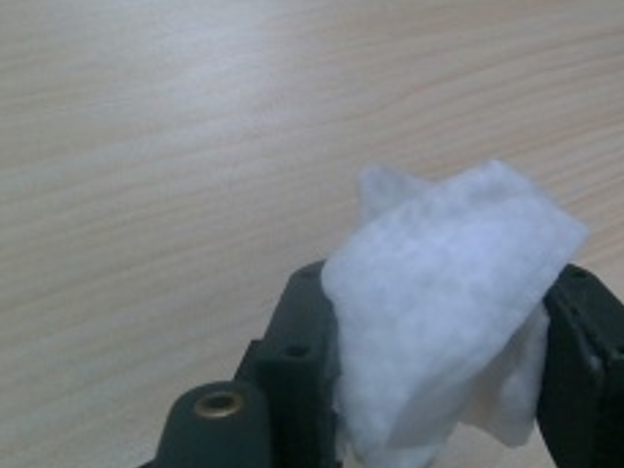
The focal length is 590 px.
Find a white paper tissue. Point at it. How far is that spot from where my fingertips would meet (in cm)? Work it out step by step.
Where the fingertips would meet: pixel (432, 308), depth ≈ 11.4 cm
White paper tissue: pixel (440, 276), depth ≈ 8.5 cm
Forward = object depth - fingertip depth = 8.5 - 11.4 = -2.9 cm
Right of the fingertips ≈ -0.1 cm
Down from the fingertips ≈ -0.7 cm
Straight-line distance = sqrt(forward^2 + right^2 + down^2) = sqrt((-2.9)^2 + (-0.1)^2 + (-0.7)^2) = 3.0 cm
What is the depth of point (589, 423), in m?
0.08
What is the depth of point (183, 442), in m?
0.06
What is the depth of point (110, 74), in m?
0.21
